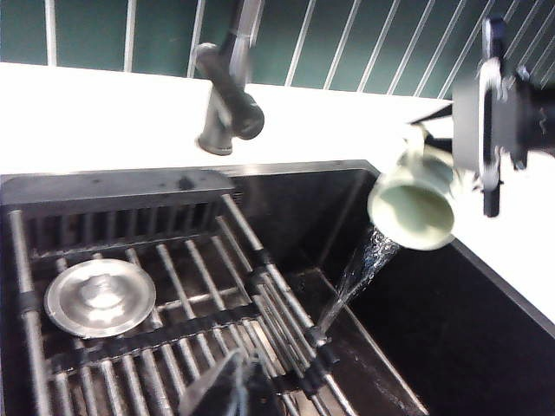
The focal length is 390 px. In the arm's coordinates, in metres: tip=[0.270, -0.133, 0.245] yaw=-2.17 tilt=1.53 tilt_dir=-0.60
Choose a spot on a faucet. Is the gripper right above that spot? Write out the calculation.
Faucet: pixel (234, 114)
Where the gripper would land: below the picture
Offset right in the picture ≈ -0.036 m
Offset up in the picture ≈ 0.329 m
Picture right, in the arm's axes = (cos(yaw), sin(yaw)) = (cos(-2.17), sin(-2.17)) = (-0.564, -0.826)
Picture up, in the arm's axes = (-sin(yaw), cos(yaw)) = (0.826, -0.564)
Move = offset right × picture right + offset up × picture up = -0.036 × (-0.564, -0.826) + 0.329 × (0.826, -0.564) = (0.292, -0.156) m
Target = tip + move = (0.270, -0.133) + (0.292, -0.156) = (0.562, -0.289) m
Distance to move = √(0.292² + (-0.156)²) = 0.331 m
Lined up (within 0.02 m)? 0.331 ≥ 0.02, so no
